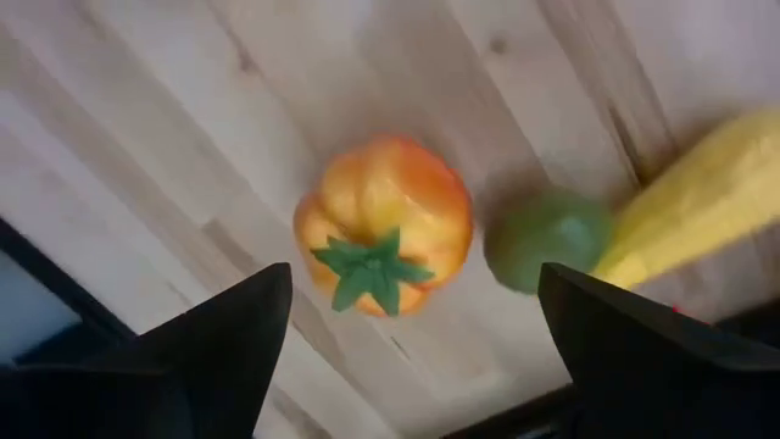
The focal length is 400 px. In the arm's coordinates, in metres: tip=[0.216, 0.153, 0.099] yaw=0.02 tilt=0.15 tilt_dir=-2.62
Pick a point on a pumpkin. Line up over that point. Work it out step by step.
Pumpkin: at (384, 226)
Going straight down, the gripper lands at: (432, 212)
Error right in the picture ~ -0.018 m
Error up in the picture ~ -0.005 m
Picture right, in the arm's axes = (cos(yaw), sin(yaw)) = (cos(0.02), sin(0.02)) = (1.000, 0.020)
Picture up, in the arm's axes = (-sin(yaw), cos(yaw)) = (-0.020, 1.000)
Move = error right * picture right + error up * picture up = -0.018 * (1.000, 0.020) + (-0.005) * (-0.020, 1.000) = (-0.018, -0.005) m
Goal = tip + move = (0.216, 0.153) + (-0.018, -0.005) = (0.198, 0.148) m
Length of the move = sqrt((-0.018)**2 + (-0.005)**2) = 0.019 m
Already lined up (within 0.02 m)? 0.019 < 0.02, so yes
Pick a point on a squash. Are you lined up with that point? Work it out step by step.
Squash: at (695, 203)
Going straight down, the gripper lands at: (432, 212)
Error right in the picture ~ 0.112 m
Error up in the picture ~ -0.002 m
Picture right, in the arm's axes = (cos(yaw), sin(yaw)) = (cos(0.02), sin(0.02)) = (1.000, 0.020)
Picture up, in the arm's axes = (-sin(yaw), cos(yaw)) = (-0.020, 1.000)
Move = error right * picture right + error up * picture up = 0.112 * (1.000, 0.020) + (-0.002) * (-0.020, 1.000) = (0.112, 0.000) m
Goal = tip + move = (0.216, 0.153) + (0.112, 0.000) = (0.328, 0.153) m
Length of the move = sqrt(0.112**2 + 0.000**2) = 0.112 m
Lined up (within 0.02 m)? 0.112 >= 0.02, so no
